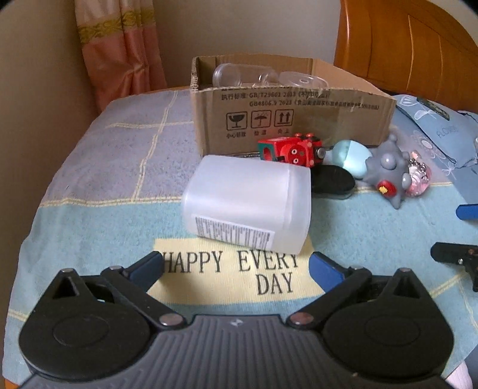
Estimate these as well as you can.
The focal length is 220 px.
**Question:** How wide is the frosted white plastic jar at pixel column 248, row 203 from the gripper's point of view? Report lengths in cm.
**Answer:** It's about 8.2 centimetres across.

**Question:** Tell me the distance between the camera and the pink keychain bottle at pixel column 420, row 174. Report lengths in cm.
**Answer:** It's 18.4 centimetres away.

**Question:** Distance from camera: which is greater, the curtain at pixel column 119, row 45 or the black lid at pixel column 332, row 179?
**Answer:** The curtain is further away.

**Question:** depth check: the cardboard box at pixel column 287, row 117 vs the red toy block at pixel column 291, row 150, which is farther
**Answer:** My answer is the cardboard box.

